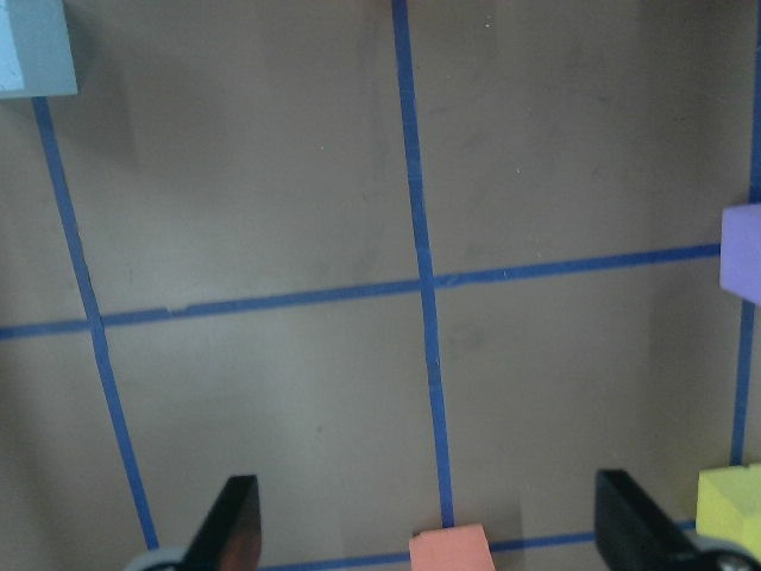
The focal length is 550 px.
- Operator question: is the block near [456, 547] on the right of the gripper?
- Yes
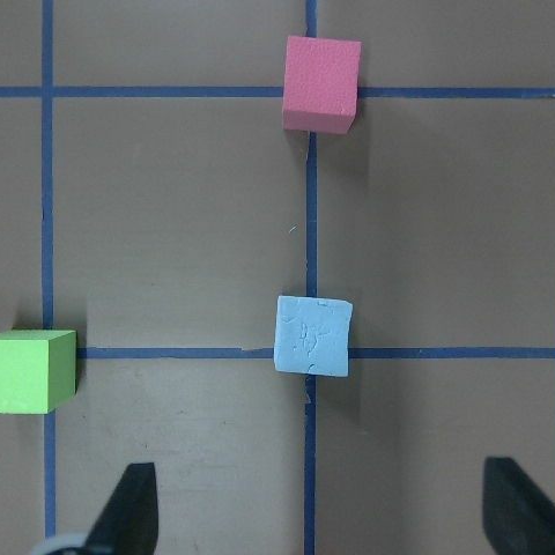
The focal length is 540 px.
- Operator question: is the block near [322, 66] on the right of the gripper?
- Yes
